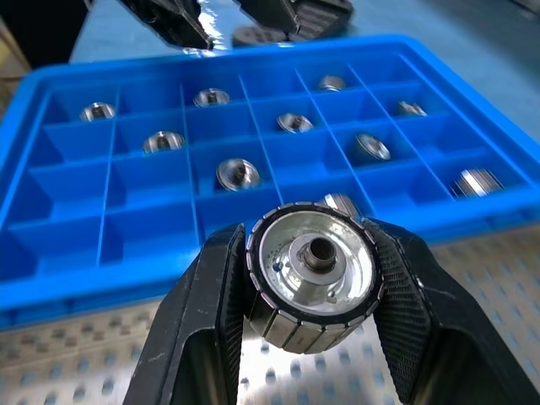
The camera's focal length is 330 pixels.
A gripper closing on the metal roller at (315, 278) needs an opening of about 3 centimetres.
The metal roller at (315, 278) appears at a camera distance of 8 centimetres.
